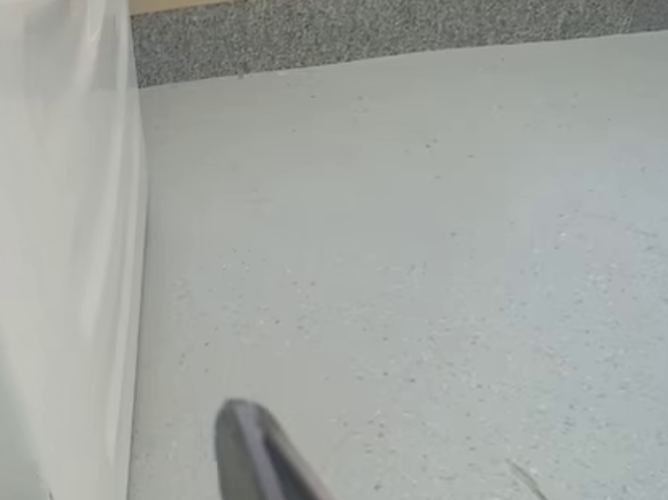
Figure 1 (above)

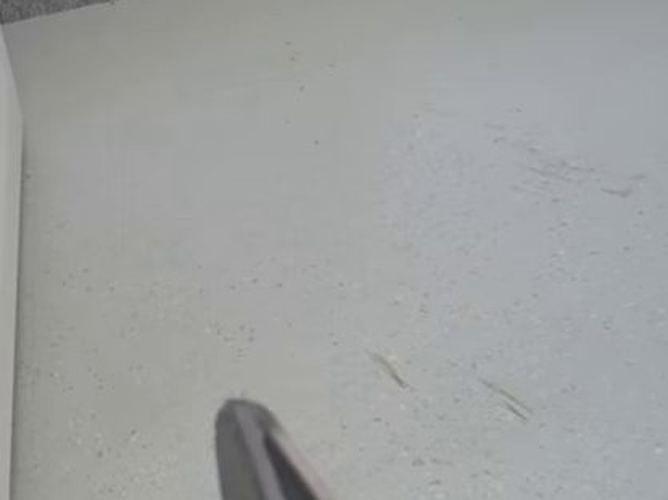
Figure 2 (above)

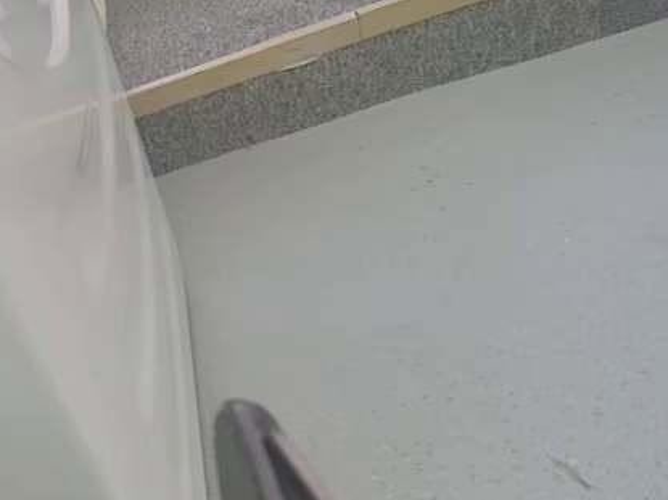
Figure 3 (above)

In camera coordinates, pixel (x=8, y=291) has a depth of 9.8 in.
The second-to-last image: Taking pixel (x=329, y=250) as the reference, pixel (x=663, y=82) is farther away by 5.9 in.
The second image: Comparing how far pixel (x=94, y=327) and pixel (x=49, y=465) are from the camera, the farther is pixel (x=94, y=327).
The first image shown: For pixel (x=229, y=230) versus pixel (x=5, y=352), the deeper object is pixel (x=229, y=230).
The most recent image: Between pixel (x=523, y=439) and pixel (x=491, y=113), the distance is 16.8 in.
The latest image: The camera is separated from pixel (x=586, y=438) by 23.9 in.
